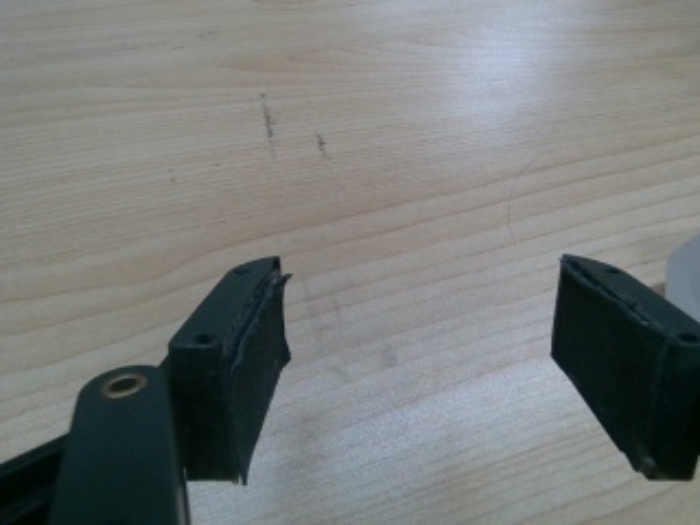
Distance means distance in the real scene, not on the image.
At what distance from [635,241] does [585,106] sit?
0.080 metres

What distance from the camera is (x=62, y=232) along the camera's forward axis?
0.187 m

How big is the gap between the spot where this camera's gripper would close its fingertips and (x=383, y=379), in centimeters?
5.2

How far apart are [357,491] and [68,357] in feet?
0.341

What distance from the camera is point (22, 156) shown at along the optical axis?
20.7 centimetres

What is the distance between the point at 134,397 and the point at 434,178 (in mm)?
160

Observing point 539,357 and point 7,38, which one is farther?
point 7,38

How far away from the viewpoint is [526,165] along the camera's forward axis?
20.5 cm

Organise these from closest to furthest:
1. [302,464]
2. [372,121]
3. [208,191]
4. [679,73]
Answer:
[302,464] → [208,191] → [372,121] → [679,73]

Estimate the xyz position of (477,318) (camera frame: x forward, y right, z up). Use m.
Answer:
(0.166, 0.045, -0.020)

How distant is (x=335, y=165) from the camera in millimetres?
205

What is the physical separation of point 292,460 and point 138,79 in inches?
7.62

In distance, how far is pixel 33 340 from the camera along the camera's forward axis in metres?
0.164

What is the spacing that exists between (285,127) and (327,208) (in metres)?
0.051

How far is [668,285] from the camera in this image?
0.161 m

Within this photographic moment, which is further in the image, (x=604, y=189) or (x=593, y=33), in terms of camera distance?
(x=593, y=33)

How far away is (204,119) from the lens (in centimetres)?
22.0

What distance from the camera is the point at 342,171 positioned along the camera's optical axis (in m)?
0.203

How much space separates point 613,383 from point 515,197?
4.96 inches

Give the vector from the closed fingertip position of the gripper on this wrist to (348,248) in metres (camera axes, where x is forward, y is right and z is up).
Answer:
(0.069, -0.015, 0.013)

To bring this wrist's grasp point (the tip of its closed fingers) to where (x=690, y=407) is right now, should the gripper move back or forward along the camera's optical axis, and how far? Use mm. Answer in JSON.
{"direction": "back", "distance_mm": 44}

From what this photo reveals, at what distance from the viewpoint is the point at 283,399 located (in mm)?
152

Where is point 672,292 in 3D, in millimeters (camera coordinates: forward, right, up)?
(159, 112, -10)

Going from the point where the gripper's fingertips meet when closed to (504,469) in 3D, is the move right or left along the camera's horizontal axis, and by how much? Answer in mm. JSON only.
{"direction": "right", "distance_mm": 32}

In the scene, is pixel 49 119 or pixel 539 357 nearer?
pixel 539 357

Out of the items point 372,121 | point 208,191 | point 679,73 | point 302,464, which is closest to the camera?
point 302,464

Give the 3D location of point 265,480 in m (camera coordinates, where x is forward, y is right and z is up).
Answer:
(0.139, -0.025, -0.064)
